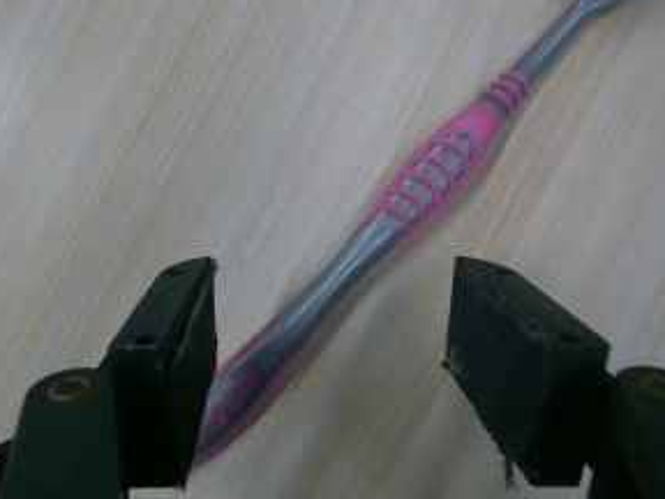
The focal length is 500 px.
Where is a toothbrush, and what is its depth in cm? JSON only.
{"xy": [430, 179], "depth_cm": 12.1}
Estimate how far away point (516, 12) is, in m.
0.128
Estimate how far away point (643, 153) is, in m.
0.117
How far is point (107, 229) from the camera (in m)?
0.145
